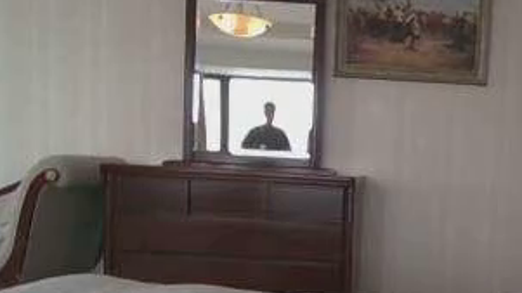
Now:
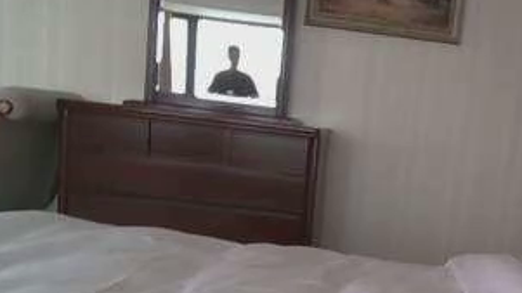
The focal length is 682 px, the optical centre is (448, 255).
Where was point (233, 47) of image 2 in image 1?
[268, 103]
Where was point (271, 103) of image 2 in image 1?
[304, 155]
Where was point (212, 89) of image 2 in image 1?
[246, 145]
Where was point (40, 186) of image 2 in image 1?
[87, 249]
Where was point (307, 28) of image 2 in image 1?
[337, 80]
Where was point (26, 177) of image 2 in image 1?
[73, 241]
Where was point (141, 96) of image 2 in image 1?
[179, 156]
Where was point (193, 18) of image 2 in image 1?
[225, 77]
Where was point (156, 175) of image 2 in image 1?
[197, 232]
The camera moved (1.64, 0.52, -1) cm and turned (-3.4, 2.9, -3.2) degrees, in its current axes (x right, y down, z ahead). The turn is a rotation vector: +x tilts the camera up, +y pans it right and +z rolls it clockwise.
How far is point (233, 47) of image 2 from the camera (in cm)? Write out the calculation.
In image 1: (268, 103)
Lens distortion: small
With the camera's turn undone = (268, 103) rotated by (3.4, -2.9, 3.2) degrees = (238, 46)
Shift in x = 238 − 233 = 5 px, too small to triangulate
Estimated depth ≈ 343.4 cm
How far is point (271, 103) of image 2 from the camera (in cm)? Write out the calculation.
In image 1: (304, 155)
Lens distortion: small
With the camera's turn undone = (304, 155) rotated by (3.4, -2.9, 3.2) degrees = (273, 103)
Shift in x = 273 − 271 = 2 px, too small to triangulate
Estimated depth ≈ 349.5 cm
